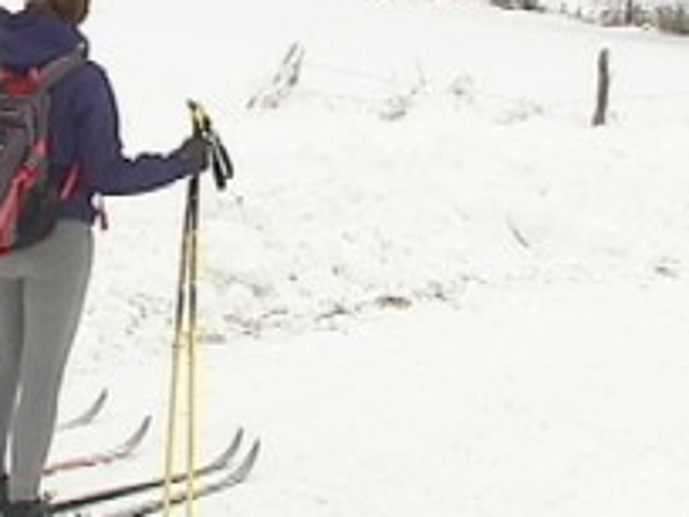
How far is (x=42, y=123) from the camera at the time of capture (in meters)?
4.37

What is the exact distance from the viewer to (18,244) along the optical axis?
176 inches

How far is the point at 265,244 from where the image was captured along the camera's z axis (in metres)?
9.00

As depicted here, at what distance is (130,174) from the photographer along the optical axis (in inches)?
178

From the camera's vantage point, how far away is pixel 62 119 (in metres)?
4.43

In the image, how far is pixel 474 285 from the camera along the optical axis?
947 cm

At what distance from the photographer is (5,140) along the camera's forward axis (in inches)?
171

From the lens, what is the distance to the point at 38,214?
173 inches

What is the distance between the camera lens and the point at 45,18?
438 cm
